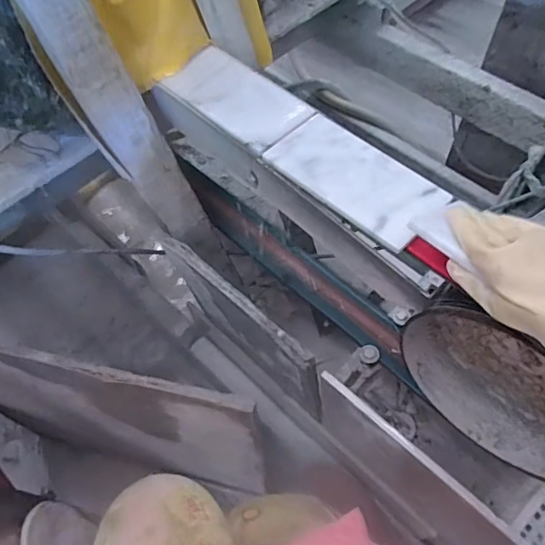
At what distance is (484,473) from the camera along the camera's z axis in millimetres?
1104

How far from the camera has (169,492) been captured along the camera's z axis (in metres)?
0.385

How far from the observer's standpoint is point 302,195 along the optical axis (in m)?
0.576

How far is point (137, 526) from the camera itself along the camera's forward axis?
364 mm

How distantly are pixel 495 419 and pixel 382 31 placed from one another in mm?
929

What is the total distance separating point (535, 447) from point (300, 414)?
1.350 feet

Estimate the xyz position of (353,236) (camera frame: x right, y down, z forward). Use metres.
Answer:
(0.088, -0.039, 0.545)

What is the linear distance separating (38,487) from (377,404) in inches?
32.28

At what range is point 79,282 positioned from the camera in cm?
143.8

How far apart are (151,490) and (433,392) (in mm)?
448

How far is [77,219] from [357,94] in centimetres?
111.4

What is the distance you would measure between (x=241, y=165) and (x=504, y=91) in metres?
0.721

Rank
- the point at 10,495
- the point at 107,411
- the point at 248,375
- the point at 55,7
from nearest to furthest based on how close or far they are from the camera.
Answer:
the point at 55,7, the point at 10,495, the point at 107,411, the point at 248,375

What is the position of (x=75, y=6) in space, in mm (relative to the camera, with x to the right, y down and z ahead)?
(-213, -288, 544)

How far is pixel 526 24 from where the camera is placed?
44.48 inches

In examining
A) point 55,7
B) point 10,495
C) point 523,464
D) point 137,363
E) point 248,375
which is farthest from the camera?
point 137,363

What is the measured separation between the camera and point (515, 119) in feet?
3.562

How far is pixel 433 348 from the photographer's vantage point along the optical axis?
717 millimetres

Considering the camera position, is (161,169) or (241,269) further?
(241,269)

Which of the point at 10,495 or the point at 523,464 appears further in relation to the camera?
the point at 10,495

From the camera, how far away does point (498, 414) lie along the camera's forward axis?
0.709 m

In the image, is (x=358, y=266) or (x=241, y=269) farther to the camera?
(x=241, y=269)

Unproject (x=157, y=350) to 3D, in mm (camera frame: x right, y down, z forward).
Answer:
(-288, 195, 1256)
